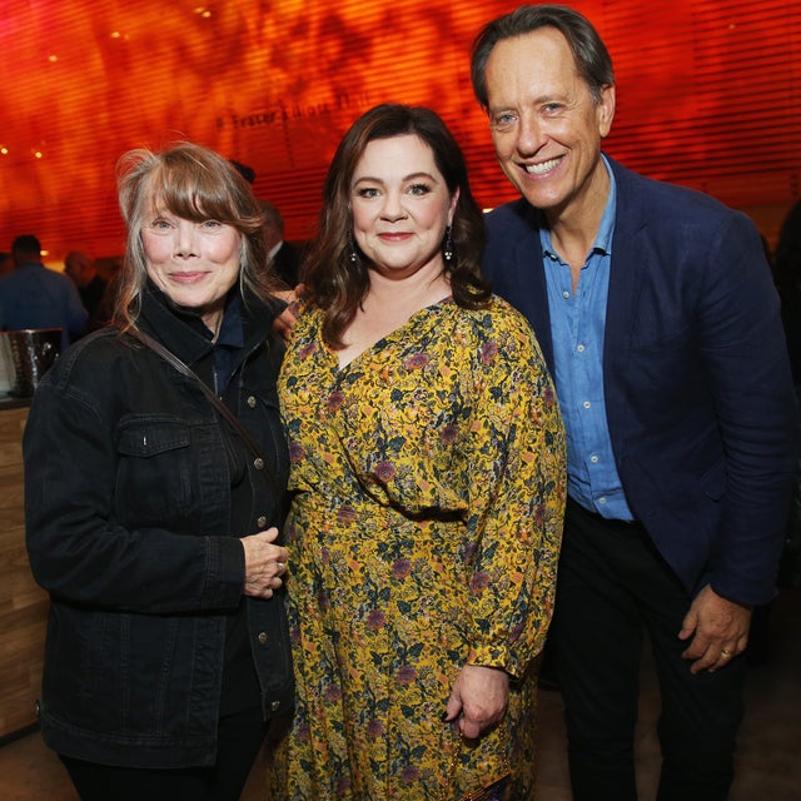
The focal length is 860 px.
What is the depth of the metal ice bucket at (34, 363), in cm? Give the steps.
Opposite edges: (30, 330), (30, 398)
True span ≈ 26.5 cm
Span in the image = 398 − 330 = 68 px
Distance = focal length × true span / span in the image = 860 × 26.5 / 68 = 335.1 cm
